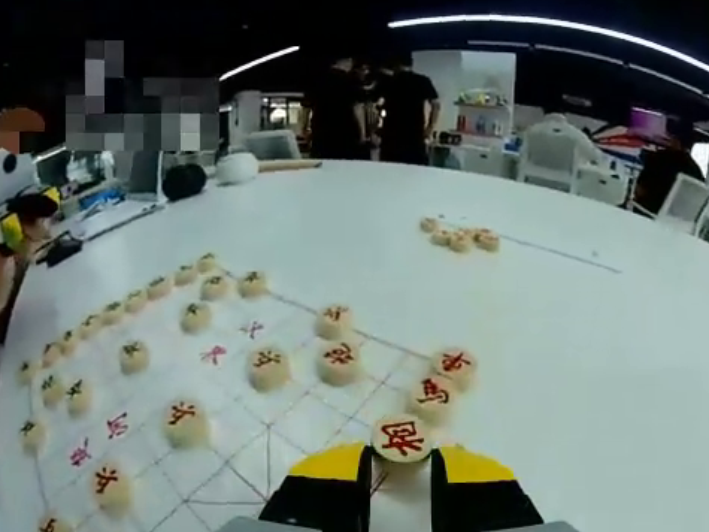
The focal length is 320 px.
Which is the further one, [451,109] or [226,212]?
[451,109]

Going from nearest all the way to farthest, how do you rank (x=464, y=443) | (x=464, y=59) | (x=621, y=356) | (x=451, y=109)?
(x=464, y=443)
(x=621, y=356)
(x=464, y=59)
(x=451, y=109)

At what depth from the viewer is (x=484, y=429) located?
0.133 m

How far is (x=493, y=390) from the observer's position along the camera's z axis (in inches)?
6.14

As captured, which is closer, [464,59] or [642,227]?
[642,227]

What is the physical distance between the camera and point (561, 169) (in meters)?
1.991

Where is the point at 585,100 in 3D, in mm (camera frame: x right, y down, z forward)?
(3426, -2754, 3474)

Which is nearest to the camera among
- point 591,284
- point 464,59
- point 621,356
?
point 621,356

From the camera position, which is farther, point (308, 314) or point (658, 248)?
point (658, 248)

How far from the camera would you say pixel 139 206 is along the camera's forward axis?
0.683 m

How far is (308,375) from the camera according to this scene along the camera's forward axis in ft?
0.585

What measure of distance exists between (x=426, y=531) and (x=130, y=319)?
289 mm

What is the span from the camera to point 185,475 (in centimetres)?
11.3

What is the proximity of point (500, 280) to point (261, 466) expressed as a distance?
25.4 centimetres

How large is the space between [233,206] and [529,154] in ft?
7.780

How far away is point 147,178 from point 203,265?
1.998 ft

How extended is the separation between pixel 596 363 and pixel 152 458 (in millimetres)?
280

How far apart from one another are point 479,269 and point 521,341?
11.7 centimetres

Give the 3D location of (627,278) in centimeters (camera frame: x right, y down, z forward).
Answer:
(32.0, 0.5, 27.3)

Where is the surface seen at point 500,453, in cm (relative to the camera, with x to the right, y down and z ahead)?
(6.7, 8.8, 11.8)

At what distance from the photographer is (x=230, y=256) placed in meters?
0.358

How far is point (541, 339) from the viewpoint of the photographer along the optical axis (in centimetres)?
19.3

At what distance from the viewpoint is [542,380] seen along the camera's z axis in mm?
158
